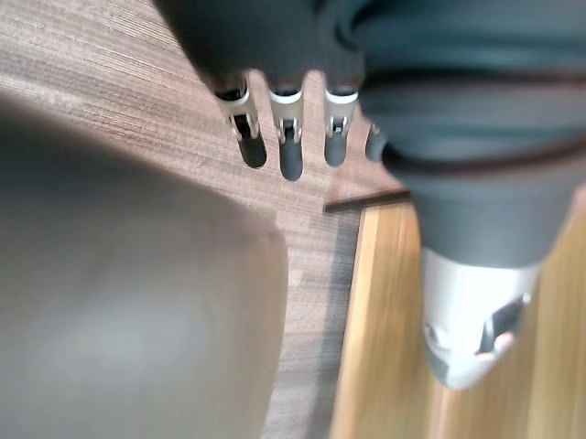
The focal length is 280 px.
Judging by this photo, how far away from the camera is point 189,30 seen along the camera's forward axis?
0.061 m

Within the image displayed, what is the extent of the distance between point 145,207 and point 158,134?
389 mm

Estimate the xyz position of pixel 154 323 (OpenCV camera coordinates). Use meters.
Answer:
(-0.045, 0.029, 0.086)

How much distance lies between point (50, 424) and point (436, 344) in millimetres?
98

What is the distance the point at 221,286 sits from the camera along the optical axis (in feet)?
0.341

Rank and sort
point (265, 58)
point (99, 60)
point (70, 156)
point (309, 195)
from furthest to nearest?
point (309, 195)
point (99, 60)
point (70, 156)
point (265, 58)

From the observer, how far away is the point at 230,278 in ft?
0.352

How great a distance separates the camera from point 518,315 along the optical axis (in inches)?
2.37

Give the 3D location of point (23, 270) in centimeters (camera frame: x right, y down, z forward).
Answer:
(-7.1, 1.1, 7.0)

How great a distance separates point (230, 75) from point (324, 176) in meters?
0.505

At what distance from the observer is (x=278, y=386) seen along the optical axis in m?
0.492

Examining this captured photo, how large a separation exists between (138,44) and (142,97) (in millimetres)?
81

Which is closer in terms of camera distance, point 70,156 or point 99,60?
point 70,156

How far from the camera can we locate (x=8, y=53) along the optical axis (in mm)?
342

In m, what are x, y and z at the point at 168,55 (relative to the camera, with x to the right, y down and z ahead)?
(-0.208, -0.272, 0.437)

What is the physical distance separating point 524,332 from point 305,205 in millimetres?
372

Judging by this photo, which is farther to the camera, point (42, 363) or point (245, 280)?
point (245, 280)

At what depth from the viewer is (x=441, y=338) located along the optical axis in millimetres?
66

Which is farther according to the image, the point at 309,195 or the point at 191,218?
the point at 309,195

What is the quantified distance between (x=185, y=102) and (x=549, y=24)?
49.4 centimetres

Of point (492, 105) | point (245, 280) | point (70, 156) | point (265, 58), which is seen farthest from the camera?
point (245, 280)

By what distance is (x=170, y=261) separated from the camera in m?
0.094

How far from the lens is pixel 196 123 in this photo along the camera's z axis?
0.450m
